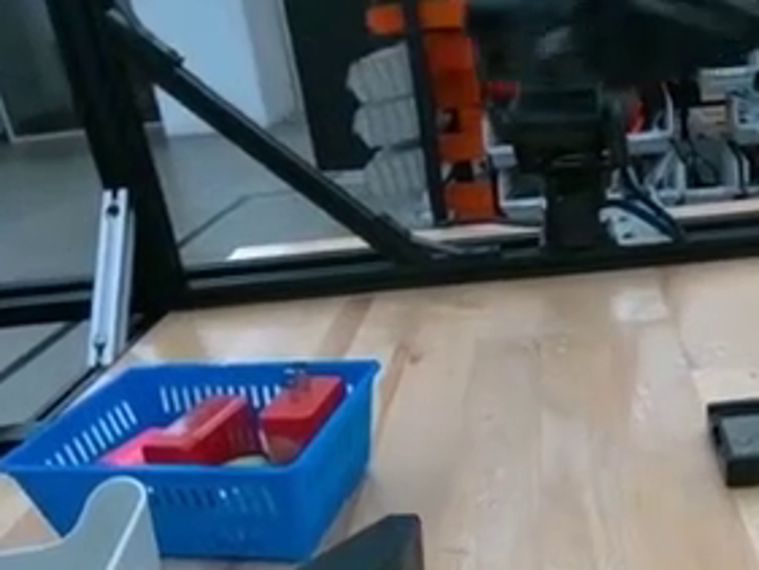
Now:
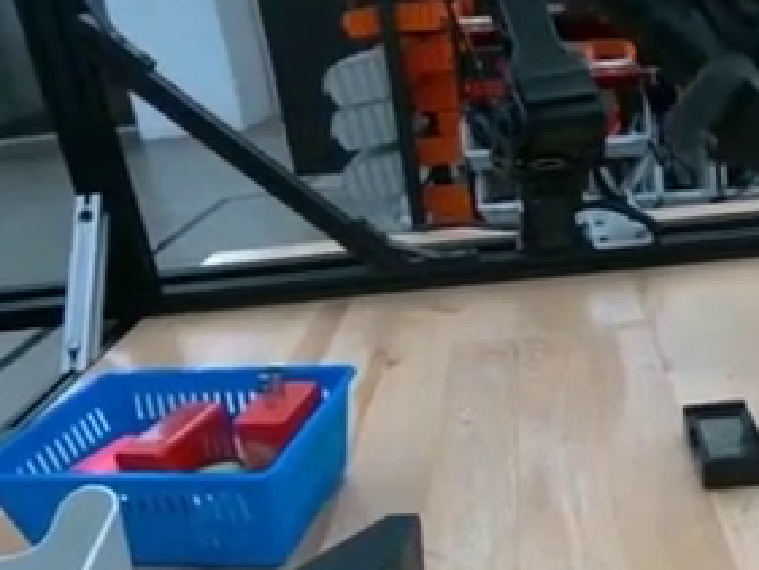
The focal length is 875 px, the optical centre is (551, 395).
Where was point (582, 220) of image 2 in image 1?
[605, 217]
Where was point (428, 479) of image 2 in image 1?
[450, 474]
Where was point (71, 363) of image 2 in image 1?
[97, 357]
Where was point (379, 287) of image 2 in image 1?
[402, 283]
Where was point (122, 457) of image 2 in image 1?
[149, 450]
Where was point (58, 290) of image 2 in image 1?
[85, 284]
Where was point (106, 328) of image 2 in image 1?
[132, 322]
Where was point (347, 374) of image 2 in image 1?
[371, 369]
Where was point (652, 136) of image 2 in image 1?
[674, 133]
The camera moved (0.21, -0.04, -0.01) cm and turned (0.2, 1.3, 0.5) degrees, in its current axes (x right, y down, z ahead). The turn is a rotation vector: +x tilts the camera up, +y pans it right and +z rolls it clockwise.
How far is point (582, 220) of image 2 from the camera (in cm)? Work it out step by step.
Same point in image 1: (605, 217)
Lens distortion: small
Without the rotation = (605, 217) rotated by (-0.2, -1.3, -0.5) degrees = (584, 220)
Shift in x = 584 − 582 = 2 px, too small to triangulate
Depth by eye ≈ 74.8 cm
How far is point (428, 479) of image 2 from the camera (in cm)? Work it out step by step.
Same point in image 1: (450, 474)
Lens distortion: small
Without the rotation = (450, 474) rotated by (-0.2, -1.3, -0.5) degrees = (431, 478)
Shift in x = 431 − 428 = 3 px, too small to triangulate
Depth by eye ≈ 45.4 cm
